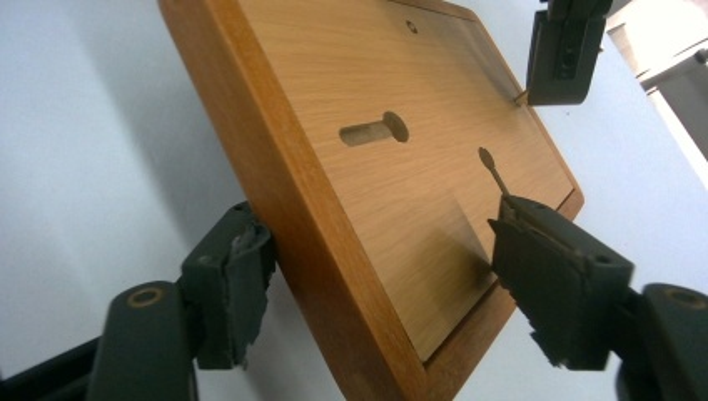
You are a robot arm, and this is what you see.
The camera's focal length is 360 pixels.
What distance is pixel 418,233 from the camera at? Approx. 0.088 m.
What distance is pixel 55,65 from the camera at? Approx. 0.119 m.
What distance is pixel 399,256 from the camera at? Approx. 0.082 m.
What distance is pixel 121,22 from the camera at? Approx. 0.133 m.
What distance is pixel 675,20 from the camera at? Approx. 2.339 m.
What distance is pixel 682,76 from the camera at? Approx. 1.277 m.
